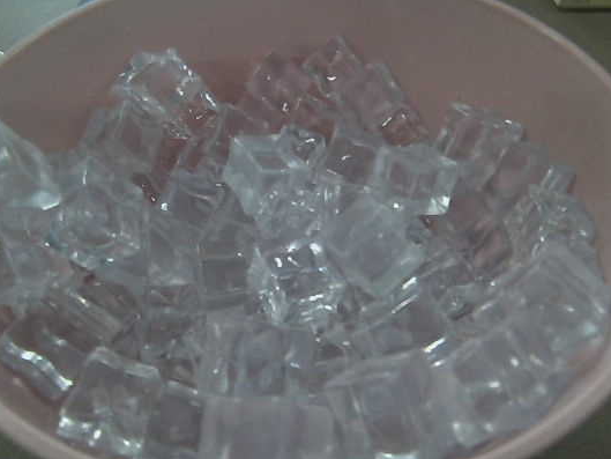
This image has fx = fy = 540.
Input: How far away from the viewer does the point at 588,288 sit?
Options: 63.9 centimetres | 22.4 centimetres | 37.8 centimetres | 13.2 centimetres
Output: 13.2 centimetres
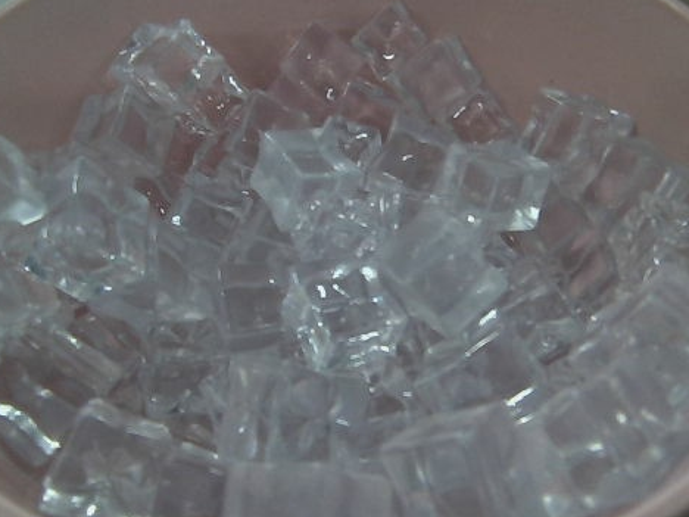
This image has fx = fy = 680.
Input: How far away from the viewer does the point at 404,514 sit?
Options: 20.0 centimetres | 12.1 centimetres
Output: 12.1 centimetres
